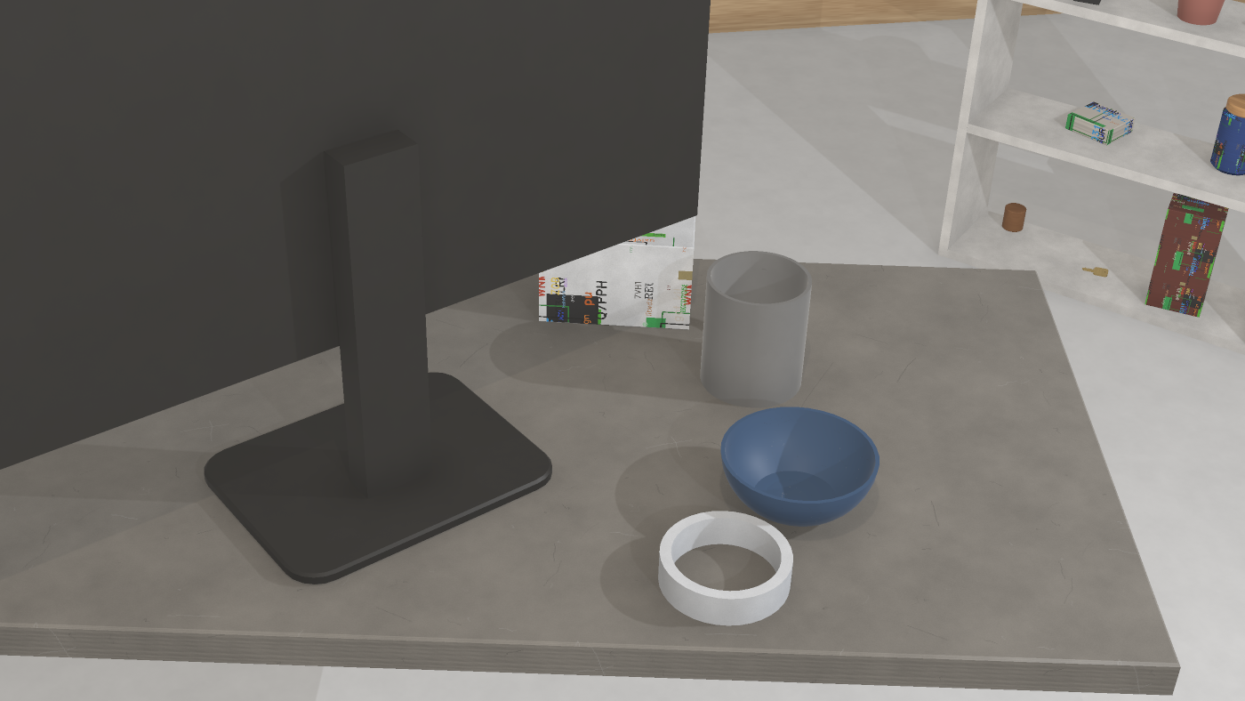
camera range to the bowl near (799,464) ... 125.2cm
depth of the mug near (755,334) ... 128.7cm
nearest to cam (the point at (91,60)|the point at (684,558)) ... the point at (91,60)
